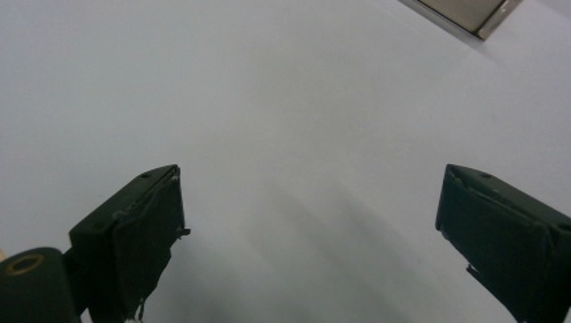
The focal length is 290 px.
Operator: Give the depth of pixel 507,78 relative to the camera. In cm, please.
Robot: Around 16.6 cm.
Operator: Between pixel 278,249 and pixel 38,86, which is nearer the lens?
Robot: Pixel 278,249.
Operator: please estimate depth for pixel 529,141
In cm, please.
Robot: Around 15.3 cm.
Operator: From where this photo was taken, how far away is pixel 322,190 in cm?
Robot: Around 14.1 cm.
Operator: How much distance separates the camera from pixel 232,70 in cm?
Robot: Around 16.1 cm.
